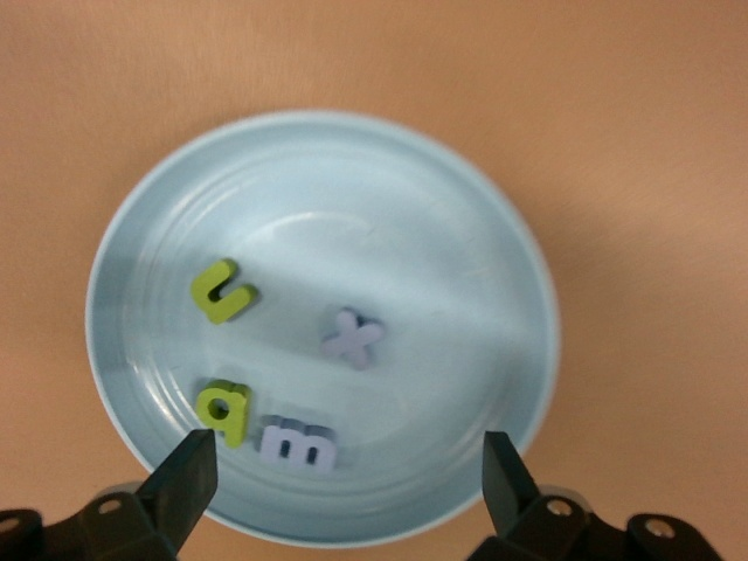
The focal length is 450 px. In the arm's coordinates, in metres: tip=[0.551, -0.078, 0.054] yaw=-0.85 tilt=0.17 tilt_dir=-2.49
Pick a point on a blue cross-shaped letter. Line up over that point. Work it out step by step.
Blue cross-shaped letter: at (357, 333)
Going straight down, the gripper lands at: (357, 383)
Error right in the picture ≈ 0.001 m
Error up in the picture ≈ 0.028 m
Picture right, in the arm's axes = (cos(yaw), sin(yaw)) = (cos(-0.85), sin(-0.85)) = (0.660, -0.751)
Picture up, in the arm's axes = (-sin(yaw), cos(yaw)) = (0.751, 0.660)
Move = error right × picture right + error up × picture up = 0.001 × (0.660, -0.751) + 0.028 × (0.751, 0.660) = (0.022, 0.018) m
Target = tip + move = (0.551, -0.078) + (0.022, 0.018) = (0.573, -0.060) m
Distance to move = √(0.022² + 0.018²) = 0.028 m
Lined up before moving (within 0.02 m)? 0.028 ≥ 0.02, so no
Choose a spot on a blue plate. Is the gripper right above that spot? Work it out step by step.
Blue plate: at (341, 213)
Going straight down, the gripper lands at: (357, 383)
Error right in the picture ≈ -0.004 m
Error up in the picture ≈ 0.082 m
Picture right, in the arm's axes = (cos(yaw), sin(yaw)) = (cos(-0.85), sin(-0.85)) = (0.660, -0.751)
Picture up, in the arm's axes = (-sin(yaw), cos(yaw)) = (0.751, 0.660)
Move = error right × picture right + error up × picture up = -0.004 × (0.660, -0.751) + 0.082 × (0.751, 0.660) = (0.059, 0.057) m
Target = tip + move = (0.551, -0.078) + (0.059, 0.057) = (0.610, -0.021) m
Distance to move = √(0.059² + 0.057²) = 0.082 m
Lined up (within 0.02 m)? 0.082 ≥ 0.02, so no
